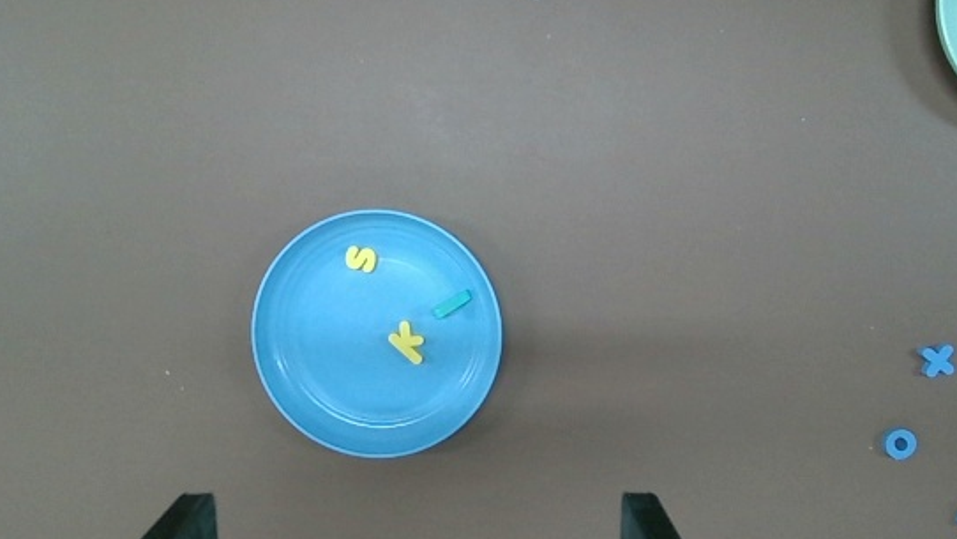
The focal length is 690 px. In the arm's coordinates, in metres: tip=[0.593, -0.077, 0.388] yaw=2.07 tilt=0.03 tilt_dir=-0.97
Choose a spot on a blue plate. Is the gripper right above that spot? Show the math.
Blue plate: pixel (346, 387)
Going straight down, the gripper lands at: (468, 283)
Gap right in the picture ≈ -0.101 m
Gap up in the picture ≈ -0.084 m
Picture right, in the arm's axes = (cos(yaw), sin(yaw)) = (cos(2.07), sin(2.07)) = (-0.479, 0.878)
Picture up, in the arm's axes = (-sin(yaw), cos(yaw)) = (-0.878, -0.479)
Move = gap right * picture right + gap up * picture up = -0.101 * (-0.479, 0.878) + (-0.084) * (-0.878, -0.479) = (0.122, -0.048) m
Target = tip + move = (0.593, -0.077) + (0.122, -0.048) = (0.715, -0.125) m
Length of the move = sqrt(0.122^2 + (-0.048)^2) = 0.131 m
Lined up (within 0.02 m)? 0.131 >= 0.02, so no
